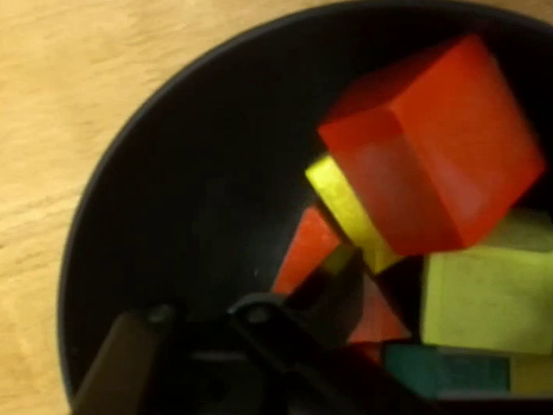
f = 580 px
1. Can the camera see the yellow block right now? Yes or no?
Yes
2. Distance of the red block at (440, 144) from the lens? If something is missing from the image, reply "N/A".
4.8 inches
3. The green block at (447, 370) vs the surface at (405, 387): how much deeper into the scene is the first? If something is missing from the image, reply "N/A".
2.6 inches
